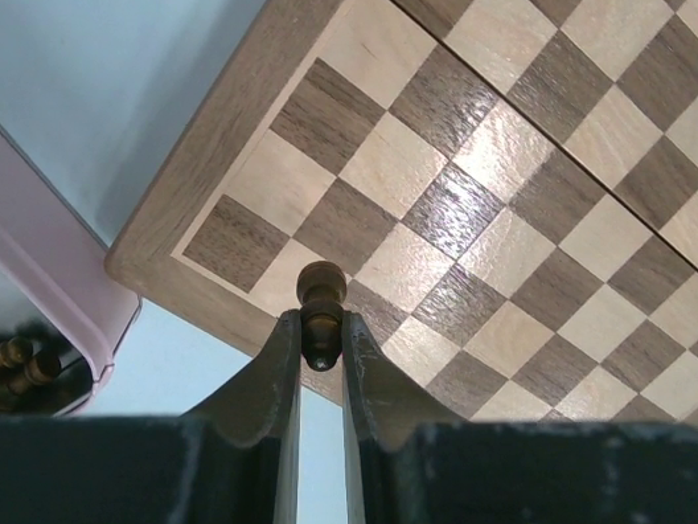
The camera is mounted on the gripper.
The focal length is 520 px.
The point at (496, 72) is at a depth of 182 mm.
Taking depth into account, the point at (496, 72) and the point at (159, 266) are 143 mm apart.
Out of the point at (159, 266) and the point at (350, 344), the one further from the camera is the point at (159, 266).
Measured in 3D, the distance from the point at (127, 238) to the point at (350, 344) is 115 mm.
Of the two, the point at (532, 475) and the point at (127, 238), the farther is the point at (127, 238).
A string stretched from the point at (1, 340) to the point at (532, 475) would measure 252 mm.
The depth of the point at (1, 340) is 222 mm.
